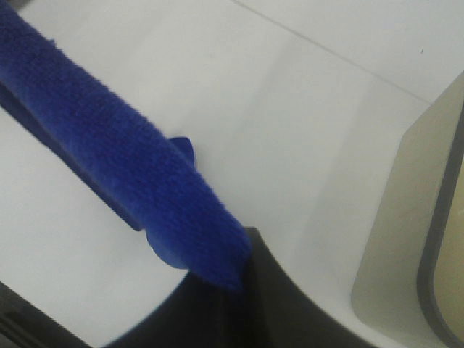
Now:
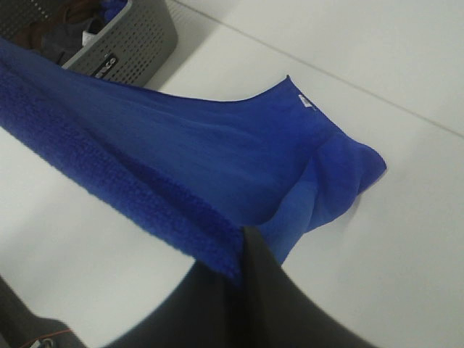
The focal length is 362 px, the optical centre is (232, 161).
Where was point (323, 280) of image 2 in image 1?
[214, 153]
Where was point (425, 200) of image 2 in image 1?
[298, 87]
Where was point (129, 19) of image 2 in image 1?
out of view
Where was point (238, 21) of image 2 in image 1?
out of view
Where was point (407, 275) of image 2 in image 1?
[283, 145]
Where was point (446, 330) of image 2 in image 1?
[312, 183]
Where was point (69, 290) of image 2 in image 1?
out of view
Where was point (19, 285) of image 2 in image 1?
out of view
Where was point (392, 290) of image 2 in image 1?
[271, 156]
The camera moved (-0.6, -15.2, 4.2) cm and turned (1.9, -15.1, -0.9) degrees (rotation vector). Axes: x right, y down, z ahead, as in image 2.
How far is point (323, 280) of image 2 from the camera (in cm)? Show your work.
In image 1: (214, 153)
Lens distortion: small
Corrected for the turn = (214, 153) rotated by (-1.9, 15.1, 0.9) degrees = (311, 166)
Parallax in y = 166 - 280 = -114 px
Pixels from centre = 166 - 161 = 5 px
Depth = (focal length * move down - pixels from centre * move ahead) / parallax = (362 * (-15.2) - 5 * 4.2) / (-114) = (-5502.4 - 21) / (-114) = -5523.4 / (-114) = 48.5 cm
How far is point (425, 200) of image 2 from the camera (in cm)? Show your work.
In image 1: (298, 87)
Lens distortion: small
Corrected for the turn = (298, 87) rotated by (-1.9, 15.1, 0.9) degrees = (405, 95)
Parallax in y = 95 - 200 = -105 px
Pixels from centre = 95 - 161 = -66 px
Depth = (focal length * move down - pixels from centre * move ahead) / parallax = (362 * (-15.2) - (-66) * 4.2) / (-105) = (-5502.4 - (-277.2)) / (-105) = -5225.2 / (-105) = 49.8 cm
